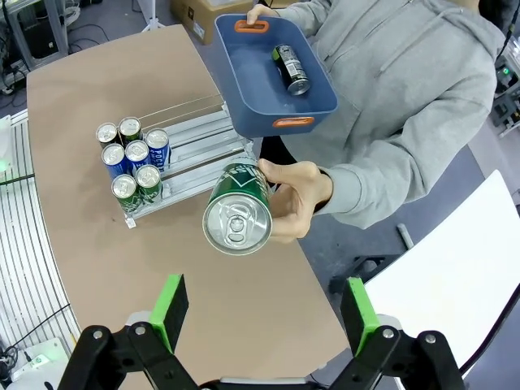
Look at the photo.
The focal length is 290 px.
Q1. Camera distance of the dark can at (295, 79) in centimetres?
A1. 55.8

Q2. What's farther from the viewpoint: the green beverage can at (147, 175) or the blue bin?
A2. green beverage can

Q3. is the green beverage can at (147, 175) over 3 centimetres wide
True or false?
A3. True.

